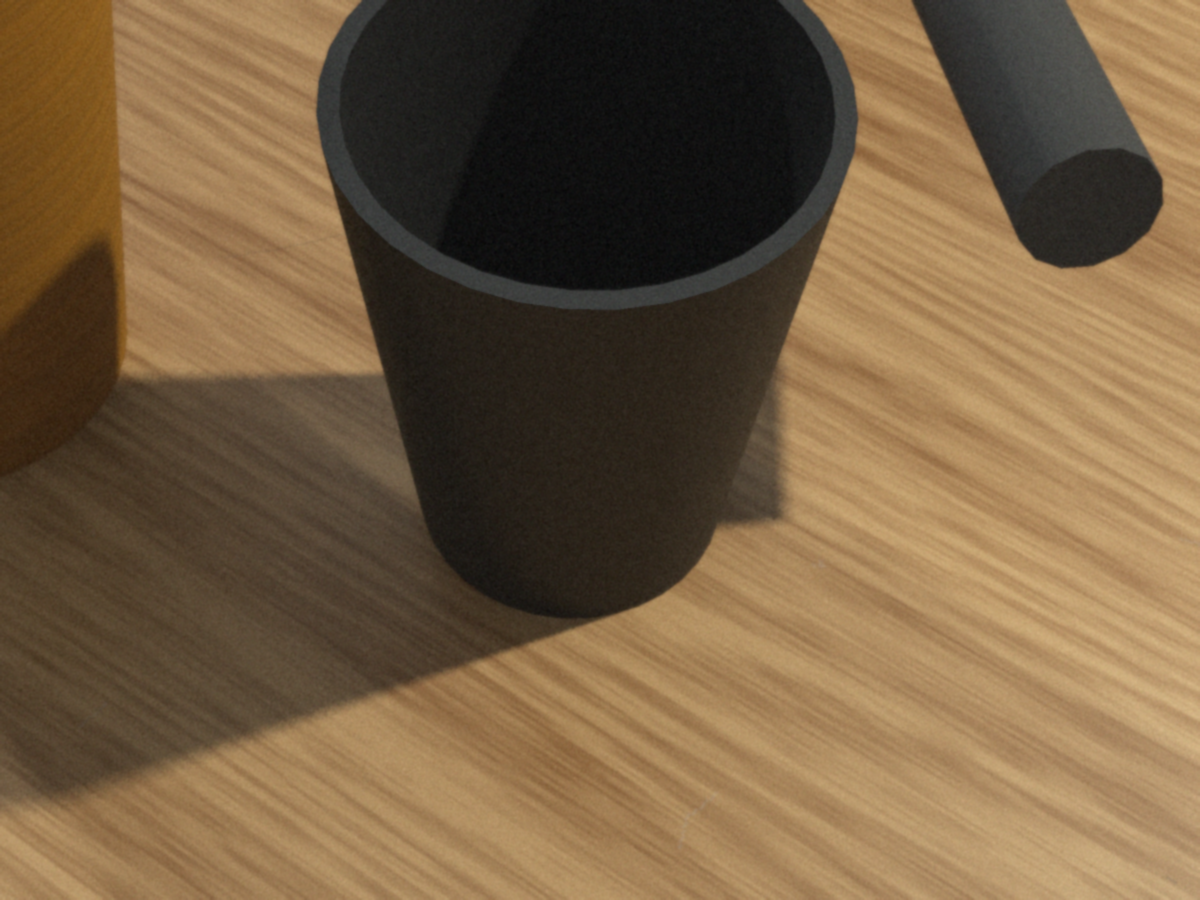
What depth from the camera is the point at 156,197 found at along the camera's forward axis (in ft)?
1.290

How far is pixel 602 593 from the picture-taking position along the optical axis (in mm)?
337

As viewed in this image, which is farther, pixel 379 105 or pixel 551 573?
pixel 551 573

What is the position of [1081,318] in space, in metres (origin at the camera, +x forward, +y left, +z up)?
(0.384, -0.086, 0.023)

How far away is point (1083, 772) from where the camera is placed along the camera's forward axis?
0.332 m

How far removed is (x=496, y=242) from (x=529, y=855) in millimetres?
96

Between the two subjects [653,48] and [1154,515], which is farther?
[1154,515]

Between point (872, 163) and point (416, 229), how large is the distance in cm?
11.4

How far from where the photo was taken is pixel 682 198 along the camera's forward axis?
333 mm

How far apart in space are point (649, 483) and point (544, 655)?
0.150ft

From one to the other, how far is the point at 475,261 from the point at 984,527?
9.5cm

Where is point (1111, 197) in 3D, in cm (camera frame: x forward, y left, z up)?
(31.1, -7.4, 3.6)

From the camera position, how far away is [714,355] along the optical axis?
0.283 meters

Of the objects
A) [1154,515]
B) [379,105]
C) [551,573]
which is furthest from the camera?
[1154,515]

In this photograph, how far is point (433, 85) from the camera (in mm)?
312

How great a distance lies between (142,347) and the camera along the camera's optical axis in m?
0.373

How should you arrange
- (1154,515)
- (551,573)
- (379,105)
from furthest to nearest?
(1154,515), (551,573), (379,105)

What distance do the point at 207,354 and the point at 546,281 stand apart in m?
0.063

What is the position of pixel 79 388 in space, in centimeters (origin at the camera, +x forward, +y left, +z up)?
(35.3, 8.5, 1.0)

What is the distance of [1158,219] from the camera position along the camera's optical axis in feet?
1.308

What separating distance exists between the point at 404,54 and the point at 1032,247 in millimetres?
95

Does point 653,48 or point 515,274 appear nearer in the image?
point 653,48

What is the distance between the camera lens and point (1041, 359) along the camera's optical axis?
1.242ft
